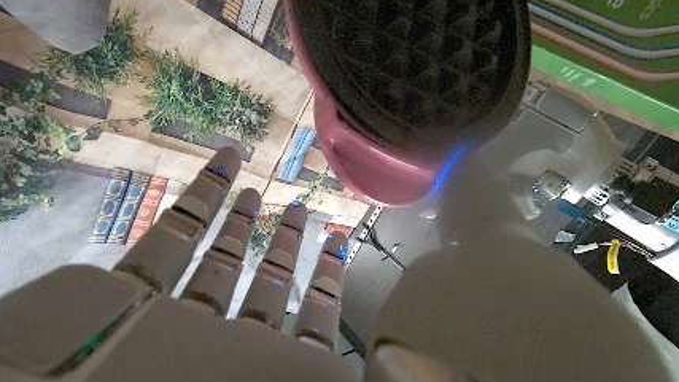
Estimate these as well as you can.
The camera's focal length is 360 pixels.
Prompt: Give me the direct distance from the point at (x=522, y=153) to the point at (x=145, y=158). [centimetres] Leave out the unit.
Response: 53.4

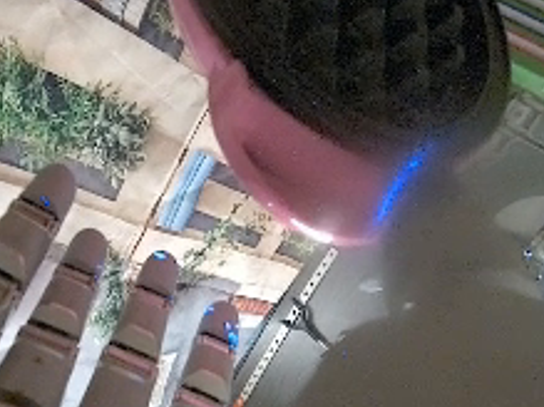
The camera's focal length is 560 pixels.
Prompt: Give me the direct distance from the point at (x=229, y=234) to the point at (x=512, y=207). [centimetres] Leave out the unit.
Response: 58.7

